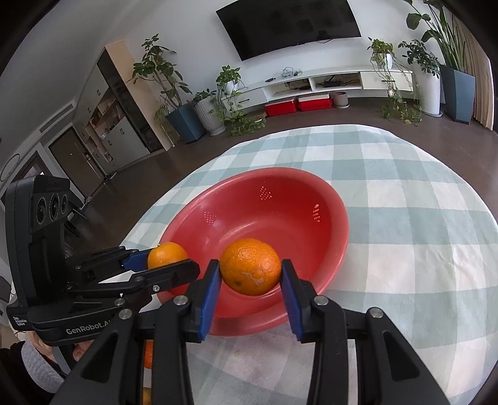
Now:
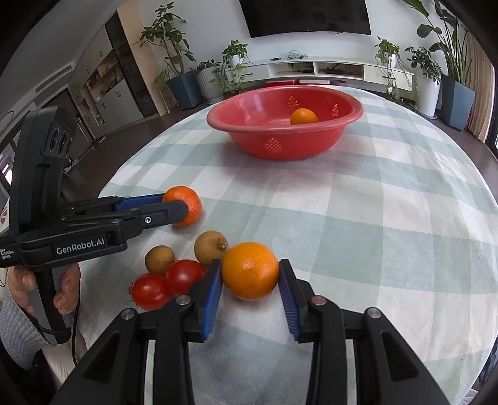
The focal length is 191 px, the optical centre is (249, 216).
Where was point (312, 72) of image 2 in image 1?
[309, 88]
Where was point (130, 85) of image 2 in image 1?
[132, 121]
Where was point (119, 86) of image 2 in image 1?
[122, 123]
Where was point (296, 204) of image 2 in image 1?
[246, 373]
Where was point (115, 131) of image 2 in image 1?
[125, 167]
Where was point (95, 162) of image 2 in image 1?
[107, 201]
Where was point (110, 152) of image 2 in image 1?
[121, 191]
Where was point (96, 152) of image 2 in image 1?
[108, 190]
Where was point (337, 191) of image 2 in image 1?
[292, 362]
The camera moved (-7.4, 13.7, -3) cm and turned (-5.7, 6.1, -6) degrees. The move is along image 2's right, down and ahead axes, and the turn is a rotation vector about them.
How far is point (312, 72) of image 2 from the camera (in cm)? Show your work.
Same point in image 1: (309, 88)
Lens distortion: too large to triangulate
Depth ≈ 152.9 cm
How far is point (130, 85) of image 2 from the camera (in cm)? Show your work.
Same point in image 1: (132, 121)
Lens distortion: too large to triangulate
Depth ≈ 221.1 cm
